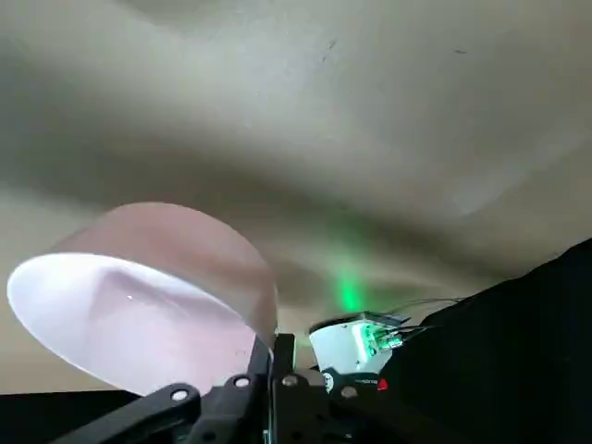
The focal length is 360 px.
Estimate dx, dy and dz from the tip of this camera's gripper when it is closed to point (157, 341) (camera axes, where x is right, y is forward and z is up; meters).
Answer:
(-0.072, 0.050, -0.014)

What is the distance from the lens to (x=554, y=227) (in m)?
0.56

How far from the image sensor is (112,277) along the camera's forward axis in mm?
194

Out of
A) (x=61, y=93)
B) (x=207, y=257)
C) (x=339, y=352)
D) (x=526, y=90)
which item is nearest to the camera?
(x=207, y=257)

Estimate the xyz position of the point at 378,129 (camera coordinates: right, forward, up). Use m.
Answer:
(0.077, 0.337, 0.088)

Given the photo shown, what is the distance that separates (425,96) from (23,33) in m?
0.30

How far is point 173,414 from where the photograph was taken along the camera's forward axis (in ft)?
0.31

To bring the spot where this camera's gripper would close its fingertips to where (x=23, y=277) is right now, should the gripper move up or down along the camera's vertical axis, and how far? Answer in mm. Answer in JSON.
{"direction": "up", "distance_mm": 34}

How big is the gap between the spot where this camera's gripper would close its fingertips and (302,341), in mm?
777

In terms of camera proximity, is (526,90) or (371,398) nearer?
(371,398)

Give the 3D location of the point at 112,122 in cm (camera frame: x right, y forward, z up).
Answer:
(-15.1, 29.0, 8.2)

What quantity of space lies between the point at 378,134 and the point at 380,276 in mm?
338

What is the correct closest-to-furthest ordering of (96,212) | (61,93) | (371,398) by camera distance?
(371,398)
(61,93)
(96,212)

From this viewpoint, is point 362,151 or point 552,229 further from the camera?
point 552,229

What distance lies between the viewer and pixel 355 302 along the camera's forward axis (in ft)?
2.35

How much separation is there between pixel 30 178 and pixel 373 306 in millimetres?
620

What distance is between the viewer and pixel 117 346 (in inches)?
7.61

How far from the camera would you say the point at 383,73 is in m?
0.29

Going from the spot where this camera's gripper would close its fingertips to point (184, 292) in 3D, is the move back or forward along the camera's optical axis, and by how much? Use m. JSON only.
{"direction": "forward", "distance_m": 0.054}

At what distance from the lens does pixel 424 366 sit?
31.12 inches

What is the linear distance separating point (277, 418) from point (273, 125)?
0.27 metres

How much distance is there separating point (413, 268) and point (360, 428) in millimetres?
550

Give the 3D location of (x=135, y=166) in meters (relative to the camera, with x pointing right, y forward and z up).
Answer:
(-0.151, 0.333, 0.054)

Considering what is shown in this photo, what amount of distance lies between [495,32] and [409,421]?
292mm

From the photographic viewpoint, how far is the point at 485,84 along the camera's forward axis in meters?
0.31

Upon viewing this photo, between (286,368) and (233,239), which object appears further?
(233,239)

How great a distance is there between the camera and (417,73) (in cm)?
29.0
